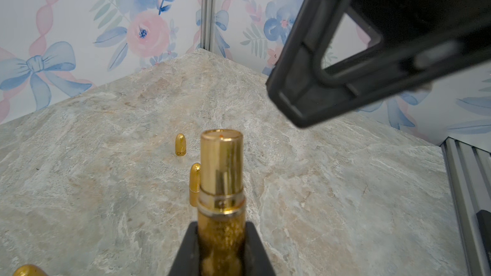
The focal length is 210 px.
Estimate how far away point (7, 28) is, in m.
0.369
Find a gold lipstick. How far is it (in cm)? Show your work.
Position in the image: (221, 200)
Endpoints: (198, 212), (244, 212)
Size in pixels = 244 - 198 = 46 px
True size ≈ 1.6 cm
Depth = focal length * true size / size in pixels = 210 * 1.6 / 46 = 7.3 cm
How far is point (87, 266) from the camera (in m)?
0.240
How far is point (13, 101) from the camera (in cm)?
41.0
